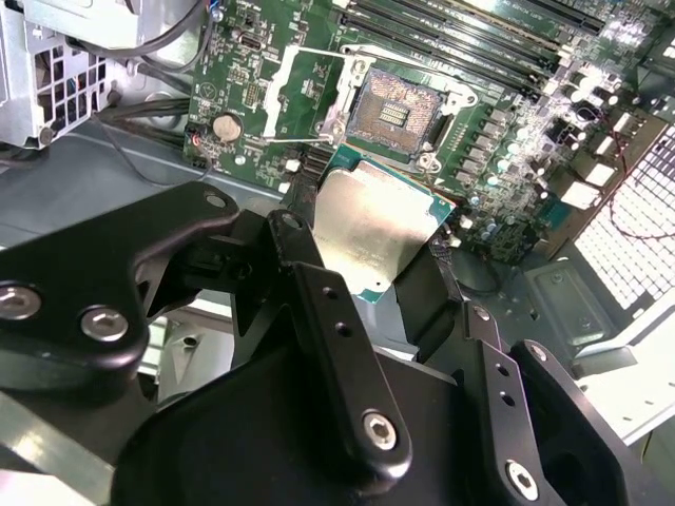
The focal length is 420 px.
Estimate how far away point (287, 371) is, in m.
0.076
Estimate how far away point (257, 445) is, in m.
0.062
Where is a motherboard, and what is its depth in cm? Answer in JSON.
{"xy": [481, 97], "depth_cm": 29.5}
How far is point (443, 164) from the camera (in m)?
0.325
